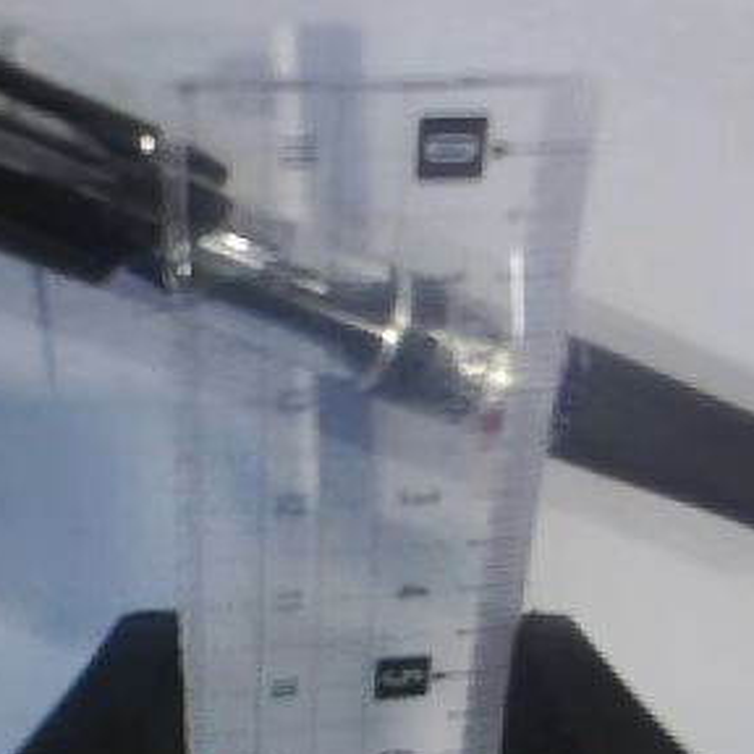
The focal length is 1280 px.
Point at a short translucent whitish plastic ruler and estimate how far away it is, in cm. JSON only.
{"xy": [357, 517], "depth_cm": 11.5}
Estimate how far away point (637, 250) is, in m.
0.12
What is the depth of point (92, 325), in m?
0.11
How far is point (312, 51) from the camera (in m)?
0.10
